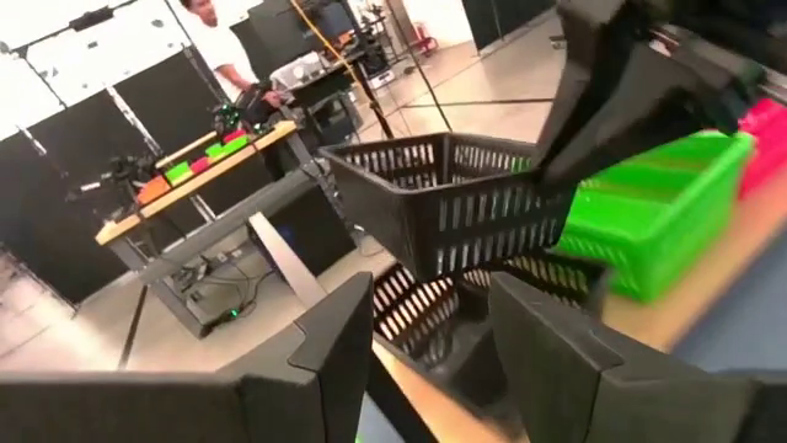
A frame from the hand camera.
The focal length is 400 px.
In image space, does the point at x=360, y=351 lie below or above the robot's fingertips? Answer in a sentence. In the shot, the point at x=360, y=351 is below the robot's fingertips.
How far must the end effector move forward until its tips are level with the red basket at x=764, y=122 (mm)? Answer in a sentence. The red basket at x=764, y=122 lies ahead of the gripper tips, along the gripper axis, by 171 millimetres.
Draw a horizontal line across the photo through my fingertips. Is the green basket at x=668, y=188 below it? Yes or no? No.
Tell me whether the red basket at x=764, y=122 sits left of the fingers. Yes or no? no
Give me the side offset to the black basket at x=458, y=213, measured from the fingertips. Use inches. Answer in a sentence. The sideways correction needed to align the end effector with the black basket at x=458, y=213 is 0.7 inches right.
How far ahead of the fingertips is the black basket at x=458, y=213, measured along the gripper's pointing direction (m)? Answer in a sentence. Moving straight along its axis, the tool tip reaches the level of the black basket at x=458, y=213 after 0.082 metres.
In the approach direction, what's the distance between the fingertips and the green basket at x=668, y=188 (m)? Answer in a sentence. Looking down the gripper's axis, the fingertips are behind the green basket at x=668, y=188 by 0.196 metres.
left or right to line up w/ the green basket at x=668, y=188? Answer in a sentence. In this image, the green basket at x=668, y=188 sits on the gripper's right.
